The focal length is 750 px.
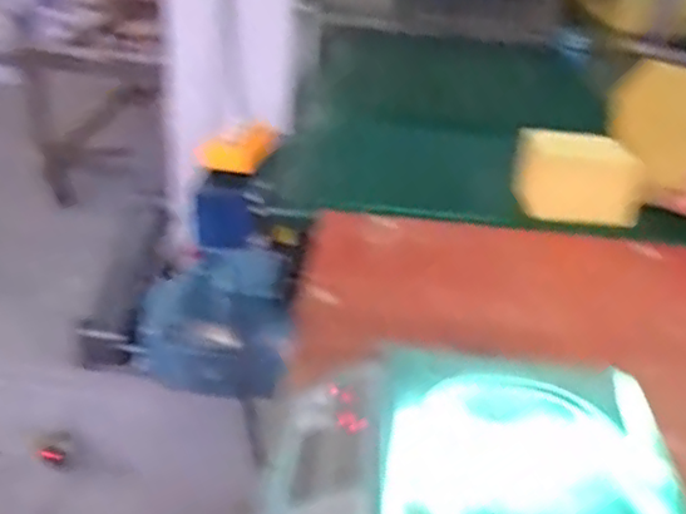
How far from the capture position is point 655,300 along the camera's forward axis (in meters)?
1.034

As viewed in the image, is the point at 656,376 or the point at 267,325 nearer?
the point at 656,376

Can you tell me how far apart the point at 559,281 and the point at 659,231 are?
292 mm

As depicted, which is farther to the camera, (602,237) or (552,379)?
(602,237)

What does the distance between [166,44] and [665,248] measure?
1730 mm

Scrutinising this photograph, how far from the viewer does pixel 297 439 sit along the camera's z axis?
0.682 metres

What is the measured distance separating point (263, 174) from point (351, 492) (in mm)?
748

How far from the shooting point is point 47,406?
1.789 m

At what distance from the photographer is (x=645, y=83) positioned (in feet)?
4.341

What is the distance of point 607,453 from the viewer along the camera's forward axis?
57.7cm

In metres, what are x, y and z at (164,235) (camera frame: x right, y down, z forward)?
(-0.480, -0.059, 2.039)

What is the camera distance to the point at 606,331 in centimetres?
93.9

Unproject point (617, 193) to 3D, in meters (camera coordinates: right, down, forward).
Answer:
(0.440, -0.101, 1.205)

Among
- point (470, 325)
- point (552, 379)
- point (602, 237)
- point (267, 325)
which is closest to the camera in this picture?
point (552, 379)

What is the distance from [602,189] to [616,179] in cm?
2.6

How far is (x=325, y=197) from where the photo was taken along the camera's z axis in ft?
4.514

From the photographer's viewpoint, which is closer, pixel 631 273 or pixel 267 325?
pixel 631 273

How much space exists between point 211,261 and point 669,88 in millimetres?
1057

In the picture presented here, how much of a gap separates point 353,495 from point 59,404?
4.680 feet

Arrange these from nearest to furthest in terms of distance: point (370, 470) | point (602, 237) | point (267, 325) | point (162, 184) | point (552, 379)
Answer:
point (370, 470) < point (552, 379) < point (602, 237) < point (267, 325) < point (162, 184)

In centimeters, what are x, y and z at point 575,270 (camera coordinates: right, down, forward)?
(33.0, 1.9, 106.9)

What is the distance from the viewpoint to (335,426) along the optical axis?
26.30 inches

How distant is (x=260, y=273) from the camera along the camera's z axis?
1674 millimetres
